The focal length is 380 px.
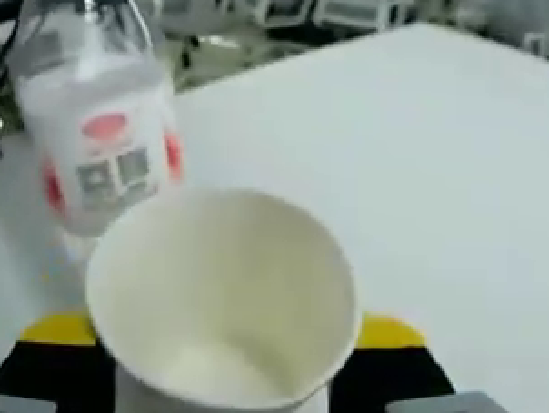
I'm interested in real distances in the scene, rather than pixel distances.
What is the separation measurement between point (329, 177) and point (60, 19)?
215mm

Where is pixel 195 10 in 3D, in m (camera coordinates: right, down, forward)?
(-0.492, -1.267, 2.234)

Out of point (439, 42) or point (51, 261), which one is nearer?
point (51, 261)

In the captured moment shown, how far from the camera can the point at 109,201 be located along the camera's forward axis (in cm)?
12.0

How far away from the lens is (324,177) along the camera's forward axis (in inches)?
10.90

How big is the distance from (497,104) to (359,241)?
0.31 metres

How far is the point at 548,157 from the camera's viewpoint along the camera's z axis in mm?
307

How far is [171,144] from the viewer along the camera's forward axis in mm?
135

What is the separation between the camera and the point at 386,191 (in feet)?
0.86

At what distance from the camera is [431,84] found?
1.449 ft

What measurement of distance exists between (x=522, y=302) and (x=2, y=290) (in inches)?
11.40

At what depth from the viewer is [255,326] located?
12.3 cm

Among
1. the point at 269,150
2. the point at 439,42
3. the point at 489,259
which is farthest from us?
the point at 439,42

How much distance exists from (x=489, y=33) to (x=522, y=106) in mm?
2583

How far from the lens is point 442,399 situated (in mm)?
68

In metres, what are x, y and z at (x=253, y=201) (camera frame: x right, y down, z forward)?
(-0.006, -0.002, 0.116)

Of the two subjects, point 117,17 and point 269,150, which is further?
point 269,150

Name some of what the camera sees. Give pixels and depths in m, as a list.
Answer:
- paper cup (222,310): 0.124 m
